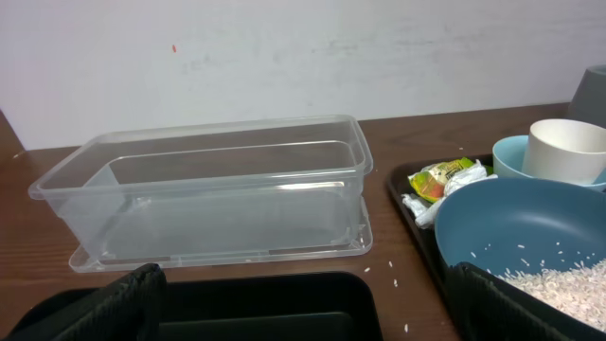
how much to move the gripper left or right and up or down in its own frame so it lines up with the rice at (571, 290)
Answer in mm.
223 mm right / 129 mm down
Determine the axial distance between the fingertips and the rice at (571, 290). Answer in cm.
around 11.5 cm
